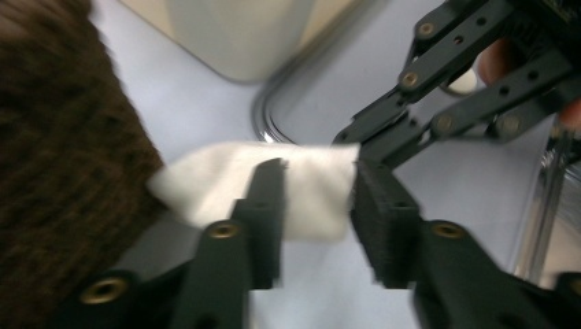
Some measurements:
So how far is the surface at (167,185) from the surface at (415,89) (inches)? -> about 4.3 inches
Which is more close to camera, the surface at (167,185) or the surface at (506,199)? -> the surface at (167,185)
If you stretched a string from the surface at (315,65) straight to the surface at (506,199), how long would it be (inches)? -> about 6.3 inches
What's the range from the camera to the surface at (415,89) (inches)? -> about 5.1 inches
What is the depth value of the surface at (473,206) (inches)? -> about 7.6 inches
How far is the surface at (91,188) from me, looking through this camera (inches)? -> about 3.5 inches
is the surface at (213,100) behind the surface at (315,65) depth-wise
Write 1 for yes and 0 for no. -> 0
Say how far the surface at (213,100) is from the surface at (91,188). Give it in inches. -> about 4.2 inches
